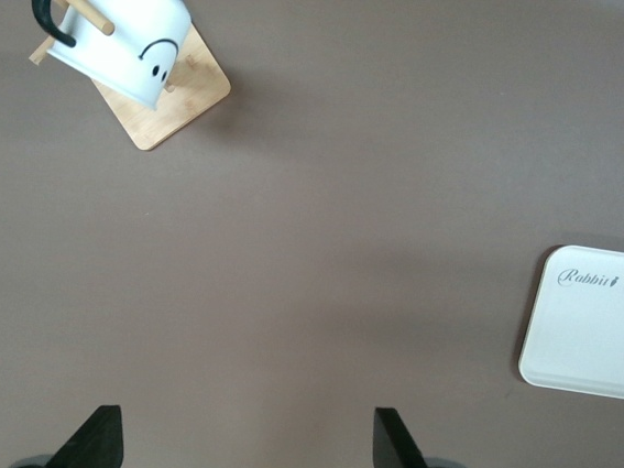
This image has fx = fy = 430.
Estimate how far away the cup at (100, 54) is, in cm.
33.2
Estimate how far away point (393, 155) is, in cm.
61.2
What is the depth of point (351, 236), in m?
0.634
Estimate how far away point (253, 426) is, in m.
0.692
